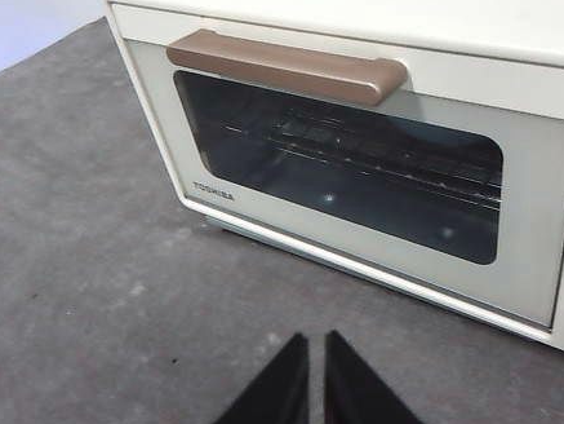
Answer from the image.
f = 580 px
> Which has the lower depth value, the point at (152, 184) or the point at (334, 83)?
The point at (334, 83) is in front.
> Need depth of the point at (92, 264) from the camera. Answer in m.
Somewhere near 0.494 metres.
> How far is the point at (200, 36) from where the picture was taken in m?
0.328 metres, roughly.
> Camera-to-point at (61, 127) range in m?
0.687 metres.
